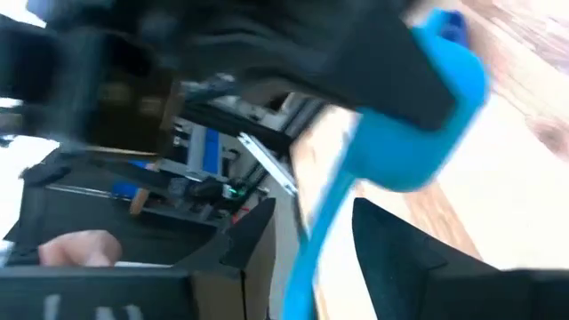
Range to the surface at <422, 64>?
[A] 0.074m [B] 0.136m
[A]
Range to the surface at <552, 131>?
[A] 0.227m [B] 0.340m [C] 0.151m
[A]
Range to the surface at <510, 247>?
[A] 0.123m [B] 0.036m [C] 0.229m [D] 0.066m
[C]
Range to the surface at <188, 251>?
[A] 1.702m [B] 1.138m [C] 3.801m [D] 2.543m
[D]
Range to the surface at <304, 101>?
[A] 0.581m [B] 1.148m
[A]
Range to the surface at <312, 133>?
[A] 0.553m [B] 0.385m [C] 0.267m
[A]
